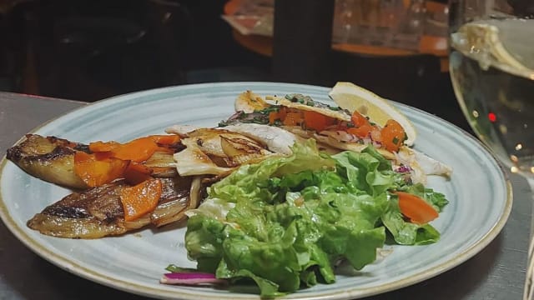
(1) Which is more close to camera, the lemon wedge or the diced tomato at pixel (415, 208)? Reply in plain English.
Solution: The diced tomato.
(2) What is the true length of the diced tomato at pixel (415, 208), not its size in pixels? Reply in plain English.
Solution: close to 26 millimetres
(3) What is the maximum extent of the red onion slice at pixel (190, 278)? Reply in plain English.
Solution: I make the red onion slice at pixel (190, 278) about 33 millimetres.
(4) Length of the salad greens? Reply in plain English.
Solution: 137 millimetres.
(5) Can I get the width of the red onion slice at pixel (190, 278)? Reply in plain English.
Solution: I'd estimate 6 millimetres.
